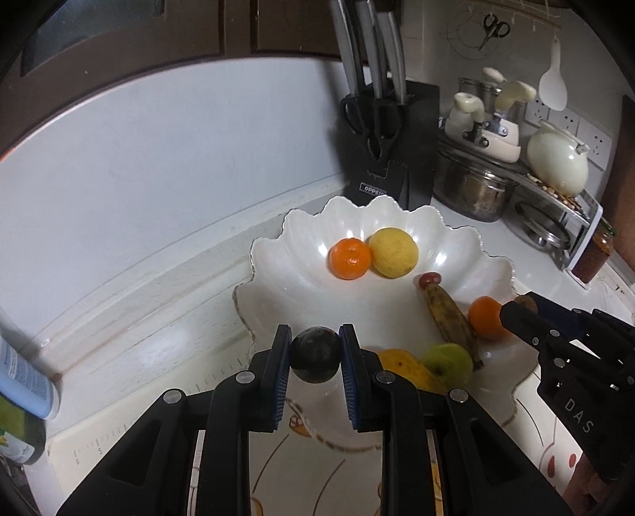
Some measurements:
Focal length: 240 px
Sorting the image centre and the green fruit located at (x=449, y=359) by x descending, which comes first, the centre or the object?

the object

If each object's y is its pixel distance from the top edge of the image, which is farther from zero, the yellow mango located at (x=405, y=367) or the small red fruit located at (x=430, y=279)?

the yellow mango

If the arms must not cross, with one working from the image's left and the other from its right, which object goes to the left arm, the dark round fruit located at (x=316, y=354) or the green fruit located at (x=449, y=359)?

the dark round fruit

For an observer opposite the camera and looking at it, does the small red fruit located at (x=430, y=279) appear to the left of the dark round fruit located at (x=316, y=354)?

yes

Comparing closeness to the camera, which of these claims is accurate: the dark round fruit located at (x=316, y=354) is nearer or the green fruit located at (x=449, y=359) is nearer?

the dark round fruit is nearer

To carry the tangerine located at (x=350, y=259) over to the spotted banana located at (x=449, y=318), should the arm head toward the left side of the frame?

no

